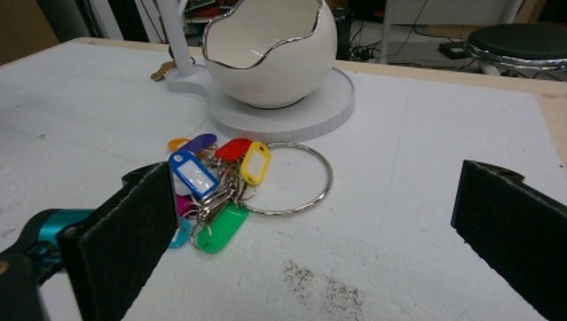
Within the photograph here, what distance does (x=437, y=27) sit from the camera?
82.09 inches

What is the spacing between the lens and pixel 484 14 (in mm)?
1543

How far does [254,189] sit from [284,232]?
47 mm

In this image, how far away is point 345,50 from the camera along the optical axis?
1.865 meters

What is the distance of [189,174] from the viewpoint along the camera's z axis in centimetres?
22.8

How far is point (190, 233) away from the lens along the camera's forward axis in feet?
0.669

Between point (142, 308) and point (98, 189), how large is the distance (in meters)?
0.128

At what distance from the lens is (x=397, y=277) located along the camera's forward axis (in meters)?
0.173

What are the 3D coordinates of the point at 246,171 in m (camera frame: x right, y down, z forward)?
(-0.029, 0.009, 0.235)

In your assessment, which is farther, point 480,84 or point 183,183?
point 480,84

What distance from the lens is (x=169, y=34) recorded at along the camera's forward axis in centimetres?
35.4

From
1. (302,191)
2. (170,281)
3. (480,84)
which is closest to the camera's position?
(170,281)

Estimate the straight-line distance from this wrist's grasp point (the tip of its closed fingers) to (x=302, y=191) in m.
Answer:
0.121

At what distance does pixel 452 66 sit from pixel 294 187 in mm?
2015

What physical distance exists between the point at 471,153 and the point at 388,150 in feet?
0.228

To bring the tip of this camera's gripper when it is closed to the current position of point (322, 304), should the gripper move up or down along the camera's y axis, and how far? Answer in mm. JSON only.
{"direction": "down", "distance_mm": 75}

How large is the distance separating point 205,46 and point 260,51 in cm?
7.1

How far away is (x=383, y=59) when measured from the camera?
1774 mm

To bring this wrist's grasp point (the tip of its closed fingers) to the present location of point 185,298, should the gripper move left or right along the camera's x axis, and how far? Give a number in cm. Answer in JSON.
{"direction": "left", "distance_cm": 6.7}

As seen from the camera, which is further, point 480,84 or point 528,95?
point 480,84

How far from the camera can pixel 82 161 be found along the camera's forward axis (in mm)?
283

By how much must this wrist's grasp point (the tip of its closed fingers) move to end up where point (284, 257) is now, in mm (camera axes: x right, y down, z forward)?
(-8, 57, 77)

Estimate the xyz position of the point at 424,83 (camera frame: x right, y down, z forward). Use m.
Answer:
(0.171, -0.093, 0.351)

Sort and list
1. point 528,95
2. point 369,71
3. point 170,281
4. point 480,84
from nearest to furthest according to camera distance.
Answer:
1. point 170,281
2. point 528,95
3. point 480,84
4. point 369,71

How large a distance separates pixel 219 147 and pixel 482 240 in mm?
234

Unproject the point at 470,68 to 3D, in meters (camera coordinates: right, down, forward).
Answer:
(1.154, -0.564, 1.783)
